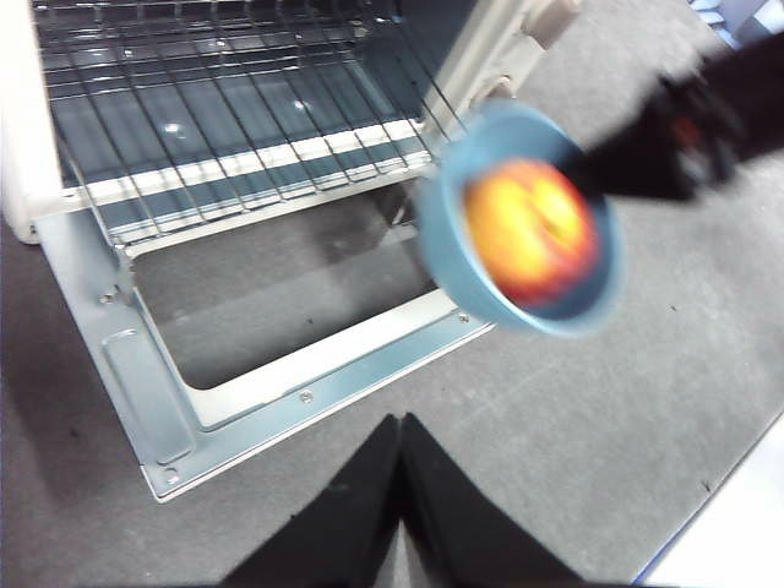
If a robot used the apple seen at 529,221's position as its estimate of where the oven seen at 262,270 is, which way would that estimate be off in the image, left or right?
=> right
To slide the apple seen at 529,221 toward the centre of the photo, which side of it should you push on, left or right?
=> right
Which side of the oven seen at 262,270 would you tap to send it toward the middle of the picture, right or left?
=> left
